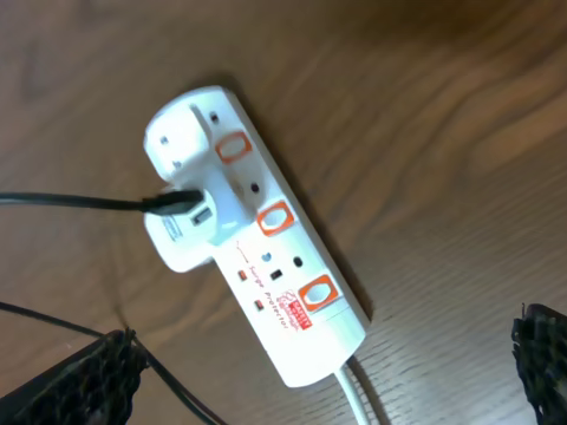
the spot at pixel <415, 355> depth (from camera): 9.4 in
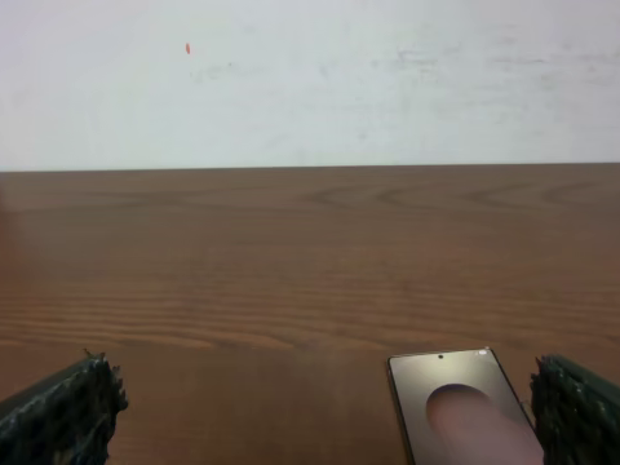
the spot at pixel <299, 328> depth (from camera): 13.4 in
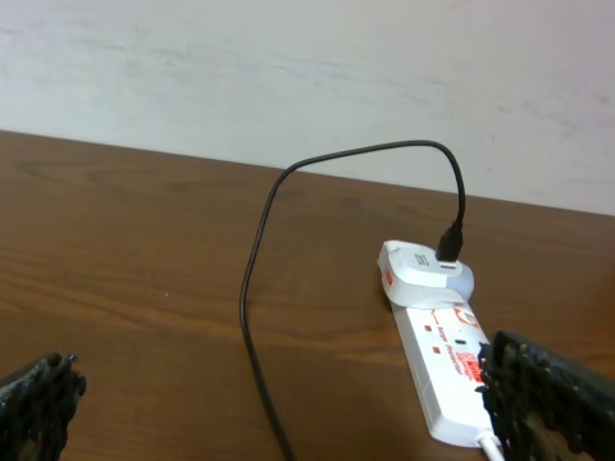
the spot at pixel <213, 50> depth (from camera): 20.5 in
